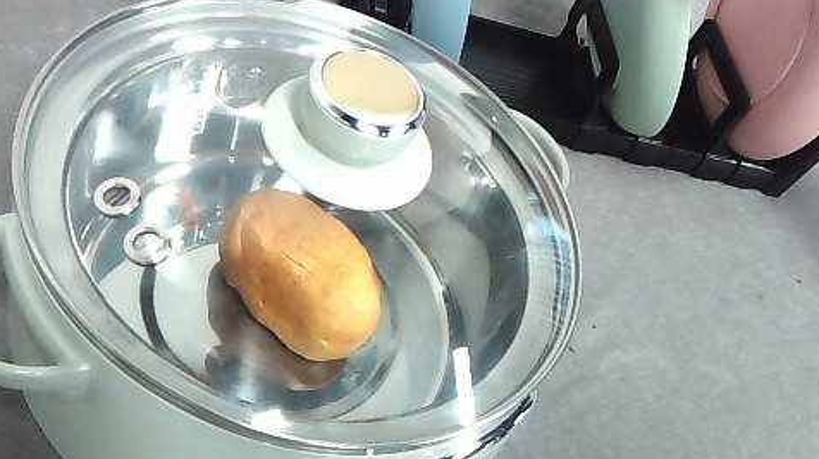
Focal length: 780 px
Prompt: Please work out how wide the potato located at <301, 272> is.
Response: Just about 6.2 centimetres.

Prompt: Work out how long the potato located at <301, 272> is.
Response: 9.1 centimetres.

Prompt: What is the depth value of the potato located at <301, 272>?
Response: Close to 35.8 centimetres.

